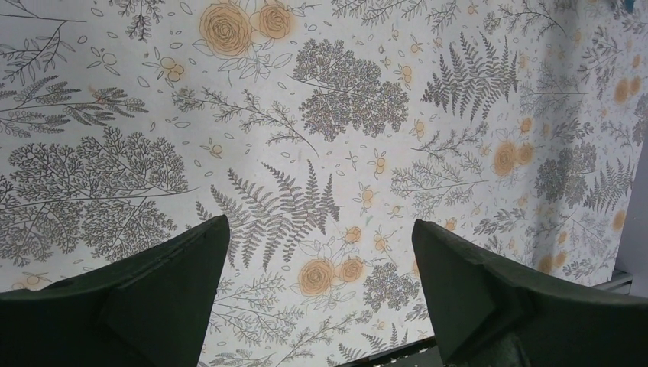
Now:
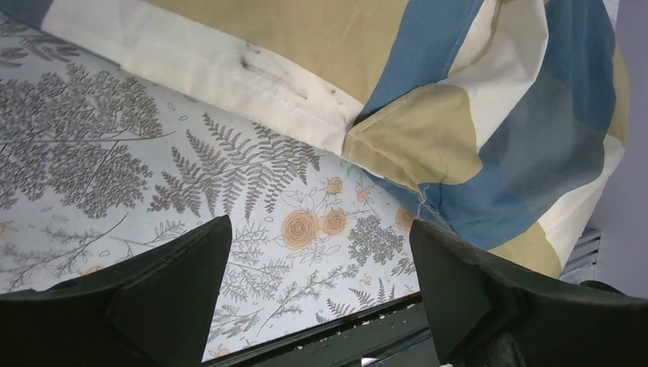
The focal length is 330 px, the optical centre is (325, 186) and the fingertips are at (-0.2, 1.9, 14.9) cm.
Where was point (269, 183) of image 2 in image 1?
[288, 234]
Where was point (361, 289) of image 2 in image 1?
[374, 334]
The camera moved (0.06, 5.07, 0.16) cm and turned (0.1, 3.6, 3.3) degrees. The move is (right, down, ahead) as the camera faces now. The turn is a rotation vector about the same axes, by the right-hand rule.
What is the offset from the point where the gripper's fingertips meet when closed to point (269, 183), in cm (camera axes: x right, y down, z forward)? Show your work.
Same point in image 1: (288, 234)
Lens distortion: small
Corrected for the turn = (288, 234) rotated by (-0.1, -3.6, -3.3) degrees = (270, 238)
Shift in y = 238 − 183 = 55 px
Pixels from centre = 238 − 186 = 52 px
Depth = (focal length × move down − pixels from centre × move ahead) / shift = (330 × 5.07 − 52 × 0.16) / 55 = (1673.1 − 8.32) / 55 = 1664.78 / 55 = 30.3 cm
Right of the camera = (x − centre x) × depth / focal length = (269 − 325) × 30.3 / 330 = -5.1 cm
Down from the camera = (y − centre y) × depth / focal length = (183 − 186) × 30.3 / 330 = -0.3 cm
Offset = (right, down, depth) − fingertips = (-5.1, -0.3, 30.3) − (-0.2, 1.9, 14.9) = (-4.9, -2.2, 15.4) cm
Between the fingers? no
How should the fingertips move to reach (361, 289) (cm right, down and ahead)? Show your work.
Same point in image 1: (374, 334)
Lens distortion: small
Corrected for the turn = (374, 334) rotated by (-0.1, -3.6, -3.3) degrees = (361, 331)
Shift in y = 331 − 289 = 42 px
Pixels from centre = 331 − 186 = 145 px
Depth = (focal length × move down − pixels from centre × move ahead) / shift = (330 × 5.07 − 145 × 0.16) / 42 = (1673.1 − 23.2) / 42 = 1649.9 / 42 = 39.3 cm
Right of the camera = (x − centre x) × depth / focal length = (361 − 325) × 39.3 / 330 = 4.3 cm
Down from the camera = (y − centre y) × depth / focal length = (289 − 186) × 39.3 / 330 = 12.3 cm
Offset = (right, down, depth) − fingertips = (4.3, 12.3, 39.3) − (-0.2, 1.9, 14.9) = (4.5, 10.4, 24.4) cm
Between the fingers? no
